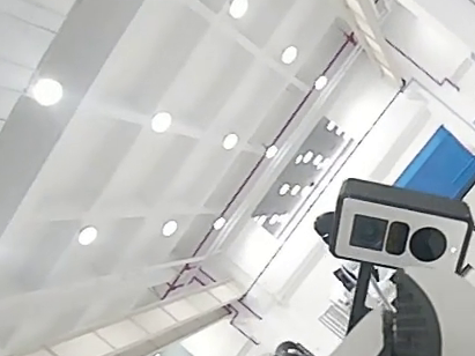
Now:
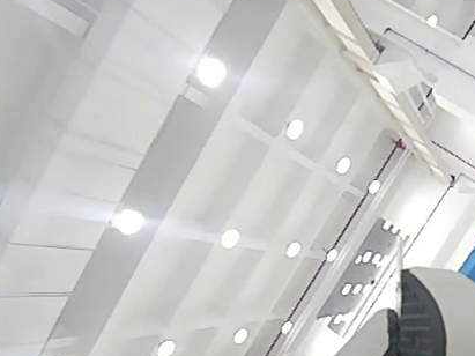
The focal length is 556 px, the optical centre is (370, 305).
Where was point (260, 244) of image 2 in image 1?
[194, 132]
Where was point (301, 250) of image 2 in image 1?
[238, 142]
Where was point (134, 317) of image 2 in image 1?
[54, 200]
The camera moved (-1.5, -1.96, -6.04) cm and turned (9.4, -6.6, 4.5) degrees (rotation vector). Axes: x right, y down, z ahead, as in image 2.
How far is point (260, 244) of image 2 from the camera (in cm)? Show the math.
Match in image 1: (194, 132)
Lens distortion: small
Corrected for the turn = (194, 132) rotated by (-9.4, 6.6, -4.5) degrees = (258, 242)
Shift in x = 258 − 260 = -2 px, too small to triangulate
Depth ≈ 546.7 cm
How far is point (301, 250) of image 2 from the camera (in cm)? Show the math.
Match in image 1: (238, 142)
Lens distortion: small
Corrected for the turn = (238, 142) rotated by (-9.4, 6.6, -4.5) degrees = (299, 247)
Shift in y = 247 − 250 = -3 px, too small to triangulate
Depth ≈ 612.5 cm
